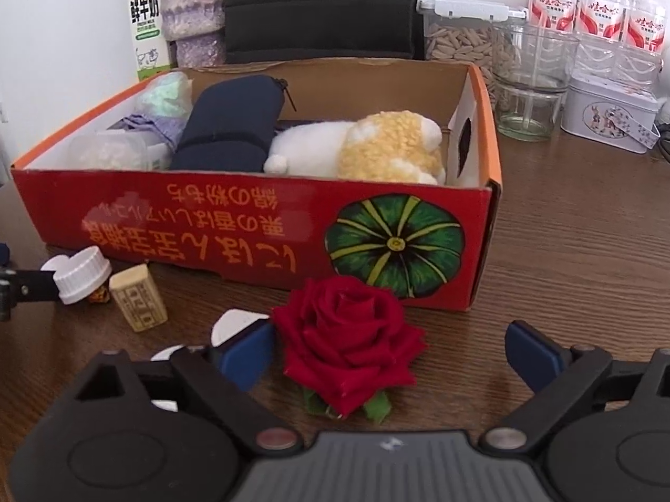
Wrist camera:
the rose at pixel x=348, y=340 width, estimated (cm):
4.5
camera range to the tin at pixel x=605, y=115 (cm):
36.3
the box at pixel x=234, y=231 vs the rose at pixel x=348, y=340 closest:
rose
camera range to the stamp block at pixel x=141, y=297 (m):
0.162
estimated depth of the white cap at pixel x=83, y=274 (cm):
17.2
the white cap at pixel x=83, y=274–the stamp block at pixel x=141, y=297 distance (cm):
5.5
